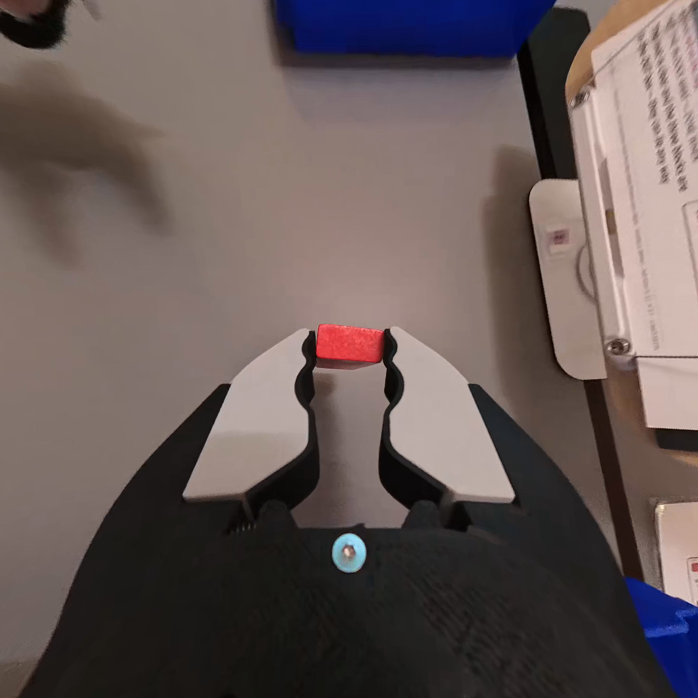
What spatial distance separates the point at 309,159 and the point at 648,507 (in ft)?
1.606

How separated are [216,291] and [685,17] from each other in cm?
38.4

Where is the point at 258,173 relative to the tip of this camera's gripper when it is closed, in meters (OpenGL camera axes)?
(-0.090, 0.168, -0.147)

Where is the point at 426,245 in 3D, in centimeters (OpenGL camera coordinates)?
(8.1, 10.7, -30.5)

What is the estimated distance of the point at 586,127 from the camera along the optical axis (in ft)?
0.704

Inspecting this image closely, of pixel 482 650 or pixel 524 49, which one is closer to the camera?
pixel 482 650

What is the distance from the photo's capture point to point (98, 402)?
9.47 inches

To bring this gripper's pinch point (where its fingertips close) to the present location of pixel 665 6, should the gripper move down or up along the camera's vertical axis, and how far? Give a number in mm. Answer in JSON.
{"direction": "up", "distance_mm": 222}

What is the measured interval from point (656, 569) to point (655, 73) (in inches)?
16.40

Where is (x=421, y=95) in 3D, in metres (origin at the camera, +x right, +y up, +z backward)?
(0.082, 0.288, -0.333)

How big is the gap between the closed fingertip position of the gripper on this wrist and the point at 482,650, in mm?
117

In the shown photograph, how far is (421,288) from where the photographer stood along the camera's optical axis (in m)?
0.296

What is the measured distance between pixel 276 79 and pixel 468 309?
1.040 feet

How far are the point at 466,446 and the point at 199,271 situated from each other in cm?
27.4

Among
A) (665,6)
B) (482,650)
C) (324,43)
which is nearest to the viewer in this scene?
(482,650)

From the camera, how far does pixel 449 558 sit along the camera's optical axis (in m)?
0.049

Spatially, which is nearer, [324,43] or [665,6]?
[665,6]

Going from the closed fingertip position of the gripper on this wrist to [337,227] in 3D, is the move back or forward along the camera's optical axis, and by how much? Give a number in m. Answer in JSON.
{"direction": "forward", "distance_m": 0.149}

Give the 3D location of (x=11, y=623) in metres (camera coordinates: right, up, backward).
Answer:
(-0.243, -0.197, -0.211)

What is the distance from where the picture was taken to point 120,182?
0.271 metres

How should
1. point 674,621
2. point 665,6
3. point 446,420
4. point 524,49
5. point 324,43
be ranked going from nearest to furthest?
point 446,420 < point 674,621 < point 665,6 < point 324,43 < point 524,49

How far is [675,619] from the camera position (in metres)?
0.175

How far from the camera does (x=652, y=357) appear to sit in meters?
0.186

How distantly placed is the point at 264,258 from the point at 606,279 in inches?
10.66

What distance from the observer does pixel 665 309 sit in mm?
184

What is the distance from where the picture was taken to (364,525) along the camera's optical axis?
9.97 inches

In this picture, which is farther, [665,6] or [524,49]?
[524,49]
